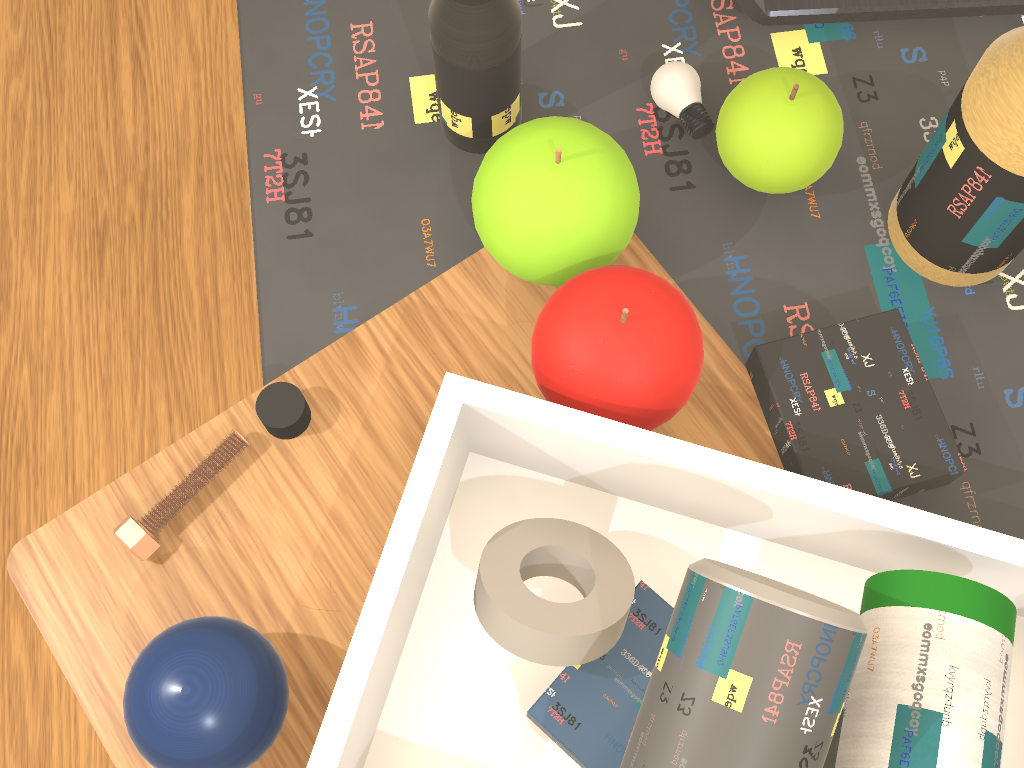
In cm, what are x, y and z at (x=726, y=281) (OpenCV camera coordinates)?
(10.8, -5.2, 58.0)

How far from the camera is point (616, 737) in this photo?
47.5 cm

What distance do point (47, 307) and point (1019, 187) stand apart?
41.02 inches

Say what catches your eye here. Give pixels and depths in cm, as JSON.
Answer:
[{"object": "box", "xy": [855, 408], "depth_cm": 52.8}, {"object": "bulb", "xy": [682, 97], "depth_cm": 59.2}]

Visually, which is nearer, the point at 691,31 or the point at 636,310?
the point at 636,310

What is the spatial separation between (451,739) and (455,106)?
0.985ft

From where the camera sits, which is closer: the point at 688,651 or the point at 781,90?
the point at 688,651

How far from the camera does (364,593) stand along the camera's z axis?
527 mm

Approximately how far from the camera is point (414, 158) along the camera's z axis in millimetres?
605

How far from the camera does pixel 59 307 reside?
124.3 centimetres

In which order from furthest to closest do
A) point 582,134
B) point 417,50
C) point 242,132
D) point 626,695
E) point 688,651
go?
point 242,132, point 417,50, point 582,134, point 626,695, point 688,651

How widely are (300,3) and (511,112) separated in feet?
0.491

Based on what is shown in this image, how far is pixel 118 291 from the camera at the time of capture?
1249 mm

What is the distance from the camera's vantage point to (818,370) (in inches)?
21.06

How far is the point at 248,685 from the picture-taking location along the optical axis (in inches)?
17.97

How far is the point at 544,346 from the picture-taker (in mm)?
508

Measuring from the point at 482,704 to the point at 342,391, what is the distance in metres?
0.163

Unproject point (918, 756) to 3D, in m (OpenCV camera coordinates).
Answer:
(0.142, 0.130, 0.402)
